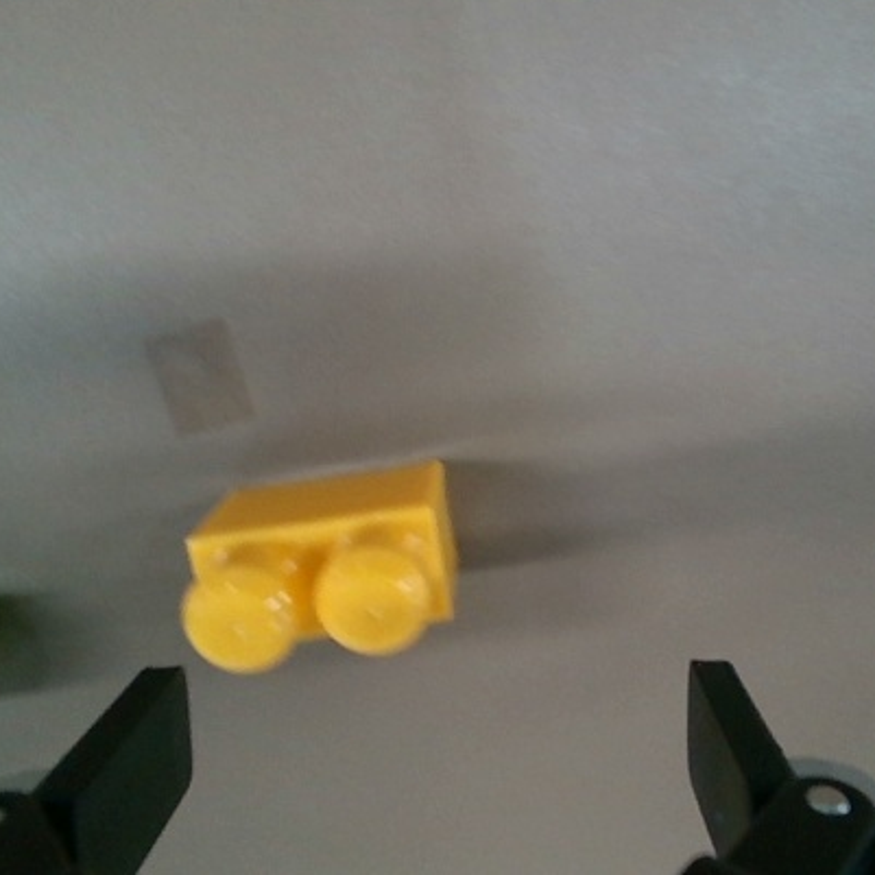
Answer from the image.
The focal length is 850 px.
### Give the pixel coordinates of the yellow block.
(326, 564)

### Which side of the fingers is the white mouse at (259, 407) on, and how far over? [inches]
There isn't a white mouse in this view.

